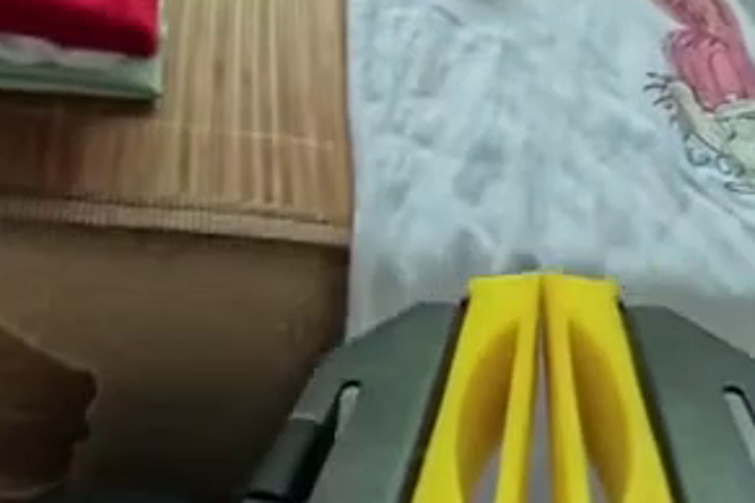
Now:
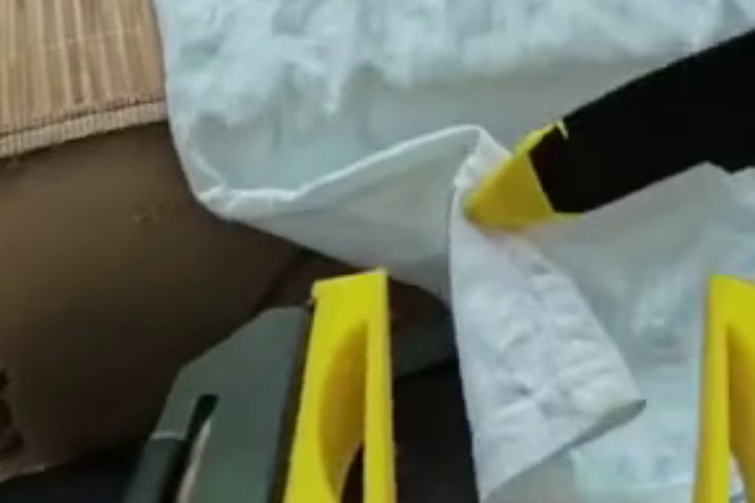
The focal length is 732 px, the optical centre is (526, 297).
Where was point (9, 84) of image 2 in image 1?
[199, 157]
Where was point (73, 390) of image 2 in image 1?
[145, 465]
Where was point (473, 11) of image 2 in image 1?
[616, 223]
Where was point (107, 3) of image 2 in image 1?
[303, 110]
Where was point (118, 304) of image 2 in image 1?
[228, 399]
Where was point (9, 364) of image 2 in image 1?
[97, 422]
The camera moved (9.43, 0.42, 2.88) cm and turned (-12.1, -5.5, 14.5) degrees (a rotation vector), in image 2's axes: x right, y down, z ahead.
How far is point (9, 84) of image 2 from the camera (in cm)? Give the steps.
In image 1: (199, 157)
Lens distortion: too large to triangulate
Depth ≈ 26.7 cm
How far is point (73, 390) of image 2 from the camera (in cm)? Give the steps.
In image 1: (145, 465)
Lens distortion: too large to triangulate
Depth ≈ 33.6 cm
